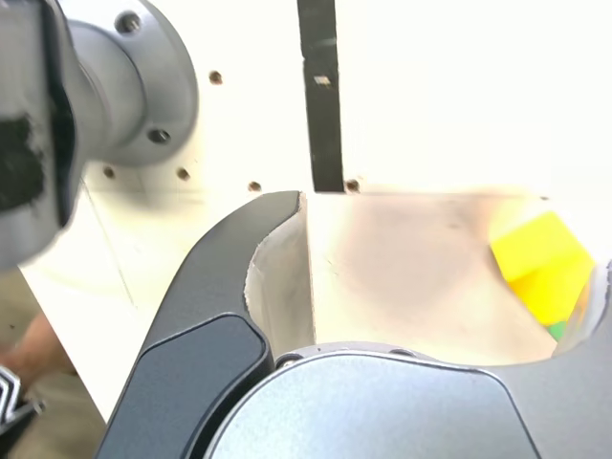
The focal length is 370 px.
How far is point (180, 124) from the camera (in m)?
0.225
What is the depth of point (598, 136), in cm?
19.4
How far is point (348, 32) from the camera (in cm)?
19.3
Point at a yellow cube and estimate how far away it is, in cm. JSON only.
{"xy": [537, 265], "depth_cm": 20.1}
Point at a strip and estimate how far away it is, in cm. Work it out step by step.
Location: (320, 95)
Edges: (306, 97), (338, 94)
Span in the image = sqrt((338 - 306)^2 + (97 - 94)^2) = 32 px
Real span ≈ 1.8 cm
Depth = focal length * real span / span in the image = 370 * 1.8 / 32 = 20.8 cm
